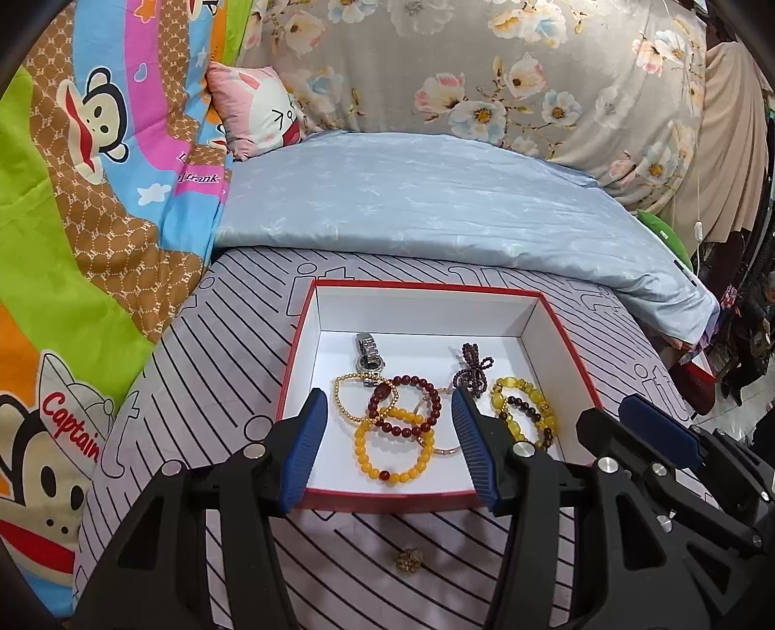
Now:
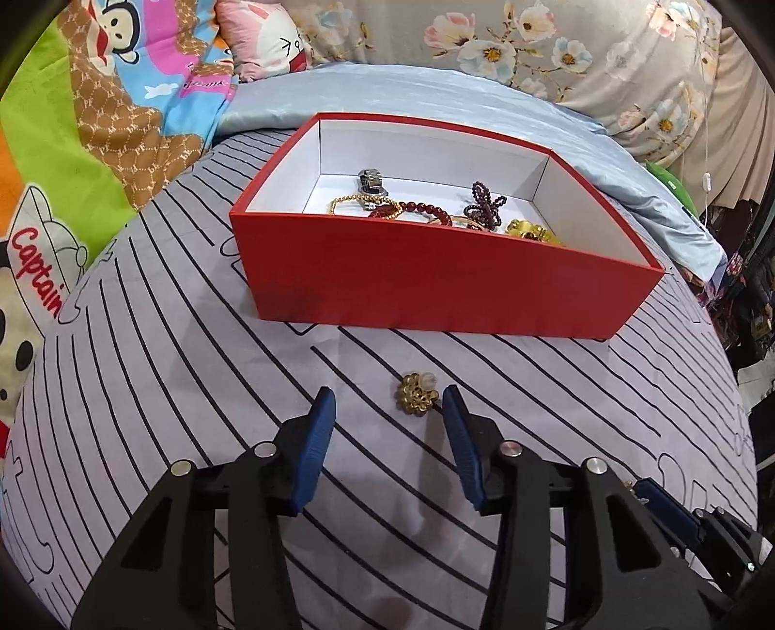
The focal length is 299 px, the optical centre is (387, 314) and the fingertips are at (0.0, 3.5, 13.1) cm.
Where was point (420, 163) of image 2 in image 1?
[413, 318]
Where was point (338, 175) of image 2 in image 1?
[338, 332]
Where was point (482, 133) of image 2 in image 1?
[472, 289]
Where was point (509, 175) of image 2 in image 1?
[498, 319]
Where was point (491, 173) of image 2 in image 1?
[481, 318]
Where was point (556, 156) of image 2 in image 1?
[543, 299]
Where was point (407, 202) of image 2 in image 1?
[402, 376]
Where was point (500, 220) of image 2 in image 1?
[486, 383]
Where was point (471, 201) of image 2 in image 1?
[461, 362]
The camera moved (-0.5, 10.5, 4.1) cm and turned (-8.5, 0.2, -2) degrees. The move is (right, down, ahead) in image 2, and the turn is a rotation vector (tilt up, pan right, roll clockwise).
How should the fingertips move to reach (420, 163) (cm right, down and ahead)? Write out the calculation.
Match in image 1: (413, 318)
Lens distortion: too large to triangulate
Depth by eye ≈ 25.2 cm
Right of the camera ≈ 3.1 cm
Down from the camera ≈ -14.2 cm
From the fingertips = (right, down, depth) - fingertips = (3.1, -14.2, 25.2) - (0.0, 3.5, 13.1) = (3.1, -17.7, 12.1) cm
If I closed now, would that point be between the fingertips? no
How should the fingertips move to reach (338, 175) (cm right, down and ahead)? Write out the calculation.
Match in image 1: (338, 332)
Lens distortion: too large to triangulate
Depth by eye ≈ 26.2 cm
Right of the camera ≈ -4.7 cm
Down from the camera ≈ -13.4 cm
From the fingertips = (right, down, depth) - fingertips = (-4.7, -13.4, 26.2) - (0.0, 3.5, 13.1) = (-4.7, -16.9, 13.1) cm
If I closed now, would that point be between the fingertips? no
